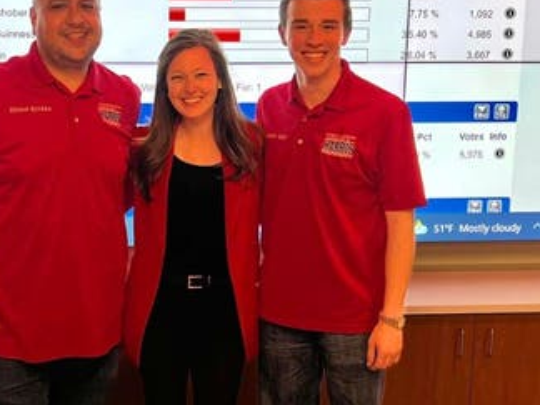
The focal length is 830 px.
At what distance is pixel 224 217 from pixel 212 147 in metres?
0.18

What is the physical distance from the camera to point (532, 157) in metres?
3.05

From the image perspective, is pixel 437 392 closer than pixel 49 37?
No

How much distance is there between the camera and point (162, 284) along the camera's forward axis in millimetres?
2068

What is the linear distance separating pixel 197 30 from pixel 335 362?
0.92m

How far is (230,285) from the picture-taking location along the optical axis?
2.09m

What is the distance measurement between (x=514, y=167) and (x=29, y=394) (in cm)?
187

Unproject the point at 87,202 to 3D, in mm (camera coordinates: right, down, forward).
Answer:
(-459, 0, 2052)

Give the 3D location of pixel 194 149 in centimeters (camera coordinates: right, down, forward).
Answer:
(-19, -13, 208)

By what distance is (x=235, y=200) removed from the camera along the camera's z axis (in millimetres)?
2073

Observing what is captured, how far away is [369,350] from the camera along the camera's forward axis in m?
2.14

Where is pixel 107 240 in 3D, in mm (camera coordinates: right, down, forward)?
(-418, 99, 2103)

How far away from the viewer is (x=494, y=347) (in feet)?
9.14

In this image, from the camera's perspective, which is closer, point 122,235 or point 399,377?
point 122,235

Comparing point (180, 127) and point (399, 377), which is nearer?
point (180, 127)

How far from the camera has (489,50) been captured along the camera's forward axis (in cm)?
296

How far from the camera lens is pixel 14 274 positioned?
6.71 ft

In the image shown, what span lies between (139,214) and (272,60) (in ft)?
3.14

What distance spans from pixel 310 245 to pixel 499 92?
121cm

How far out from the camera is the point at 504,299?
9.20 feet

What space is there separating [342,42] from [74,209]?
795 mm
